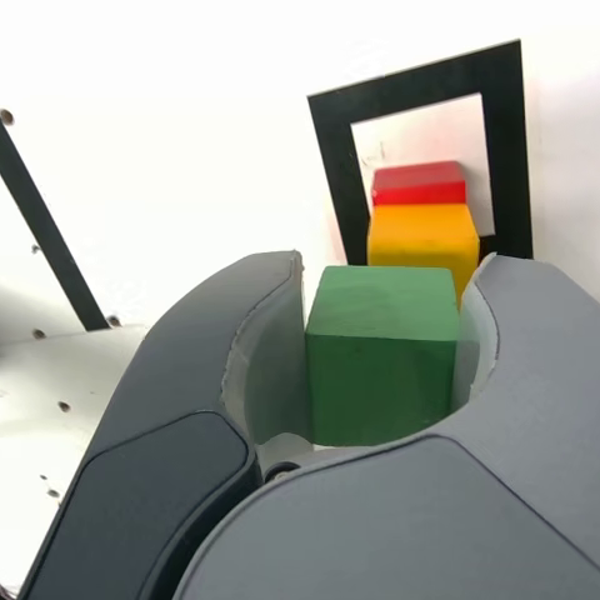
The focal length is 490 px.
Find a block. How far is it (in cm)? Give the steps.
Location: (434, 181)
Edge pixels: (372, 184), (463, 182)
Size in the image = √((463 − 372)² + (184 − 182)²) = 91 px
Physical size ≈ 4.0 cm
Depth = focal length × physical size / size in the image = 490 × 4.0 / 91 = 21.5 cm
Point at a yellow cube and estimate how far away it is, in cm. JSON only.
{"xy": [411, 234], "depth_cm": 18.9}
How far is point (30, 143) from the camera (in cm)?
27.5
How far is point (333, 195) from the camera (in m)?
0.259
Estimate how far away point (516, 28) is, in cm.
20.9
